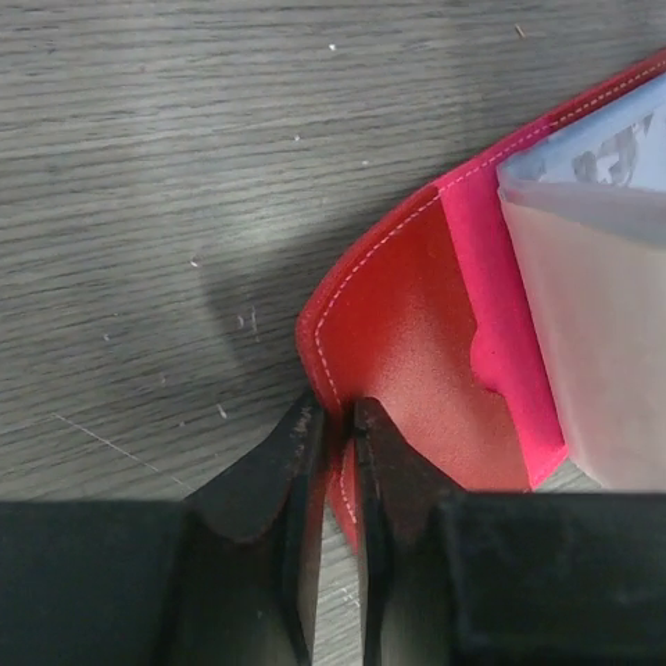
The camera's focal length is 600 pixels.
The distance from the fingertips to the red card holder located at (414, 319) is one inch.
